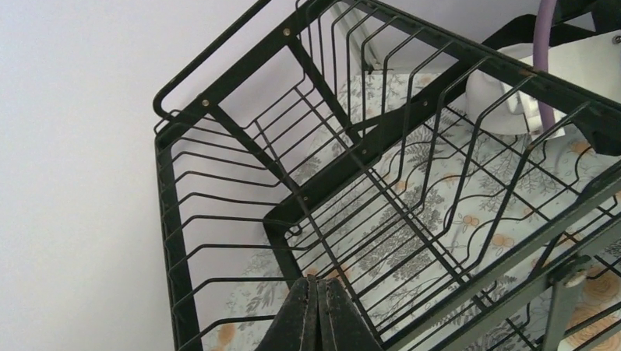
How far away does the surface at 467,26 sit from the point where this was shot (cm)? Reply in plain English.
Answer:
The surface at 467,26 has a depth from the camera of 48.3cm.
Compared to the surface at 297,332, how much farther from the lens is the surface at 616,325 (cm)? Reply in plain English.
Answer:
Depth-wise, the surface at 616,325 exceeds the surface at 297,332 by 19.3cm.
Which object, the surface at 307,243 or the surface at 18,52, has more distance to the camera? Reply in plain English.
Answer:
Measured from the camera, the farther of the surface at 307,243 and the surface at 18,52 is the surface at 307,243.
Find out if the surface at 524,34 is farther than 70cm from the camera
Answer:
no
